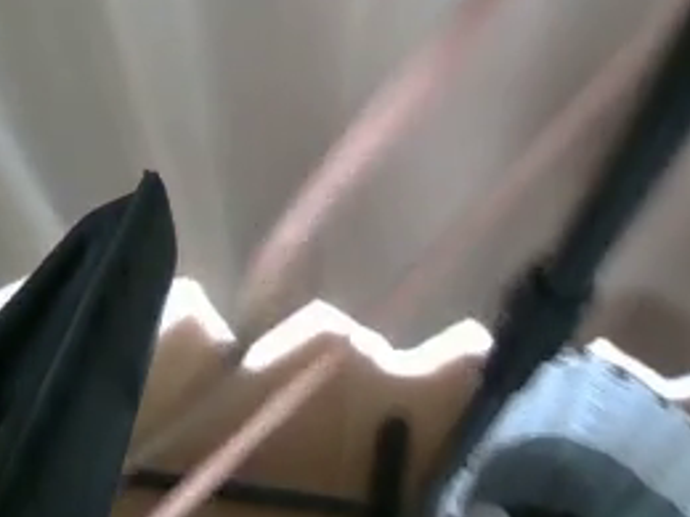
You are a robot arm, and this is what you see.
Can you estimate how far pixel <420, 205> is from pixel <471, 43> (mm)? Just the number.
240
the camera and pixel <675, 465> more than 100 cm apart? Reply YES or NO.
NO
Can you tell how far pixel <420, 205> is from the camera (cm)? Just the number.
83.4
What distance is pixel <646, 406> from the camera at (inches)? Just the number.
25.6
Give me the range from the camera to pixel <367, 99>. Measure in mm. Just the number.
688
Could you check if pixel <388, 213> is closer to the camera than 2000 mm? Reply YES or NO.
YES
